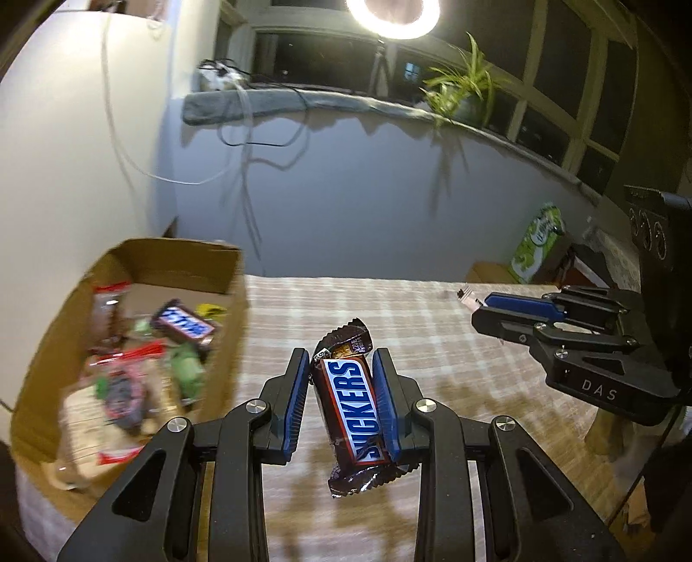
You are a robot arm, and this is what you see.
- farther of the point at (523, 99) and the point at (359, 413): the point at (523, 99)
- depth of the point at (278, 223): 67.8 cm
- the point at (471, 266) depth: 87.9 cm
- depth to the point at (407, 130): 54.8 cm
